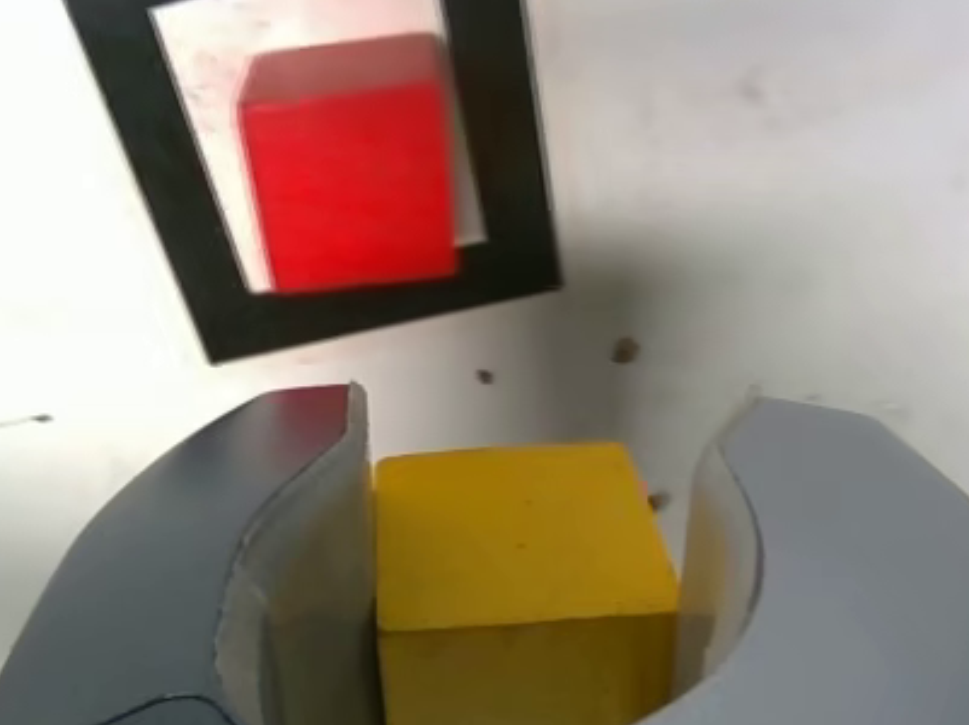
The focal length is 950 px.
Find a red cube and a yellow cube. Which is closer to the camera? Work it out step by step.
Red cube: at (341, 124), depth ≈ 18.0 cm
Yellow cube: at (525, 571), depth ≈ 12.5 cm
Comparison: 12.5 < 18.0
Closer to the camera: yellow cube
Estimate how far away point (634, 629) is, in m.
0.118
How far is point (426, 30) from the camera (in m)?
0.208
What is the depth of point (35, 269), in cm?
24.3
